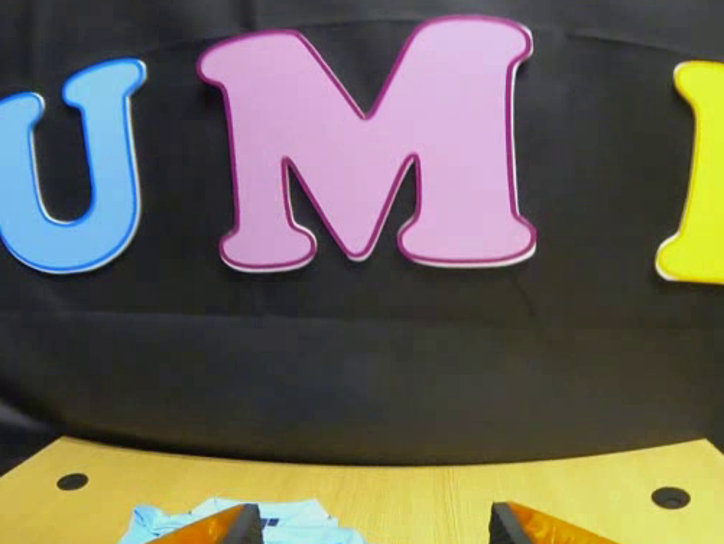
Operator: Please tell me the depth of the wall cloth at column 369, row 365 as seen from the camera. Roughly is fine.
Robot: 0.53 m
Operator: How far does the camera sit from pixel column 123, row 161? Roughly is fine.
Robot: 0.47 m
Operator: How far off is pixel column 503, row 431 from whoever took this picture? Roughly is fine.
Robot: 0.54 m
